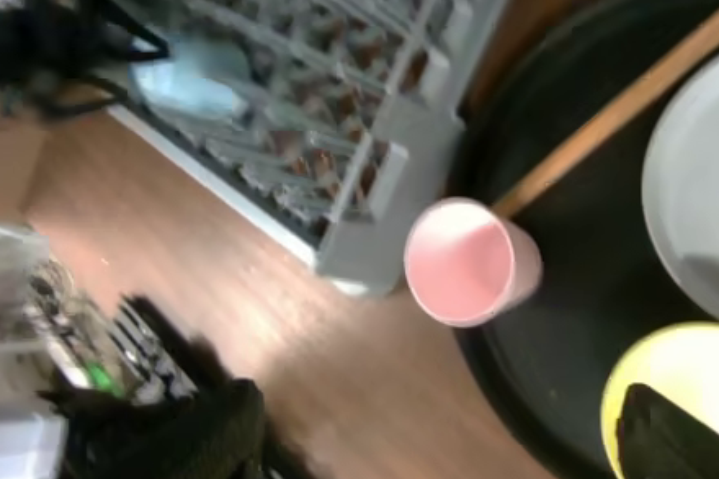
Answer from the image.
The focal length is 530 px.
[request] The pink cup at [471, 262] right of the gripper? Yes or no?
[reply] yes
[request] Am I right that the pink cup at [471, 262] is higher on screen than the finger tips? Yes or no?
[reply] Yes.
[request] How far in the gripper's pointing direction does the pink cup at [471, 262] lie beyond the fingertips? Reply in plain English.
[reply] The pink cup at [471, 262] lies ahead of the gripper tips, along the gripper axis, by 9.8 inches.
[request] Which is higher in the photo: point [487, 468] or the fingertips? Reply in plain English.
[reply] In the photo, the fingertips appear higher than point [487, 468].
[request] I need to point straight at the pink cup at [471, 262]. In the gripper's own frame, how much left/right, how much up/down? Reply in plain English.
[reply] The sideways and vertical offset from the gripper's axis to the pink cup at [471, 262] is 0.9 inches to the right and 4.4 inches down.
